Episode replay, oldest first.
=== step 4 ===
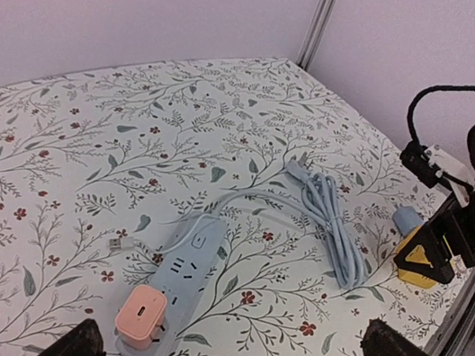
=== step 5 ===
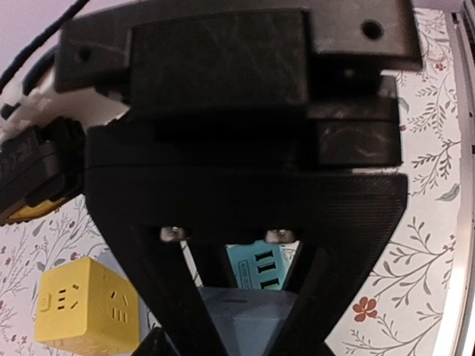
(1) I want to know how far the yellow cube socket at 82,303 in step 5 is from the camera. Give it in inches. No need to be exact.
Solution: Along the camera's viewing axis, the yellow cube socket at 82,303 in step 5 is 7in out.
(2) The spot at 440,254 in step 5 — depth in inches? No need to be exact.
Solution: The distance from the camera to the spot at 440,254 in step 5 comes out to 8in.
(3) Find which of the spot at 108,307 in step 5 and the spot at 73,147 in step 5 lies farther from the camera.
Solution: Given the spot at 108,307 in step 5 and the spot at 73,147 in step 5, the farther one from the lens is the spot at 108,307 in step 5.
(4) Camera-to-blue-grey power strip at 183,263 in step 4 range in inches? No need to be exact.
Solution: The blue-grey power strip at 183,263 in step 4 is at a depth of 11in.
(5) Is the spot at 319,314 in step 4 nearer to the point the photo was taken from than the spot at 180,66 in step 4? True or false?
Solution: True.
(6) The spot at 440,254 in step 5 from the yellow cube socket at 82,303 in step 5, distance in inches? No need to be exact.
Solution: Between the spot at 440,254 in step 5 and the yellow cube socket at 82,303 in step 5, the distance is 10in.
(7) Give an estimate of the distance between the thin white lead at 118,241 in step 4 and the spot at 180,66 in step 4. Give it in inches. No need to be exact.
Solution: The actual distance between the thin white lead at 118,241 in step 4 and the spot at 180,66 in step 4 is close to 18in.
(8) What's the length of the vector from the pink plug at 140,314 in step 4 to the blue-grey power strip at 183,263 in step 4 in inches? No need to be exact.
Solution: A string stretched from the pink plug at 140,314 in step 4 to the blue-grey power strip at 183,263 in step 4 would measure 3in.
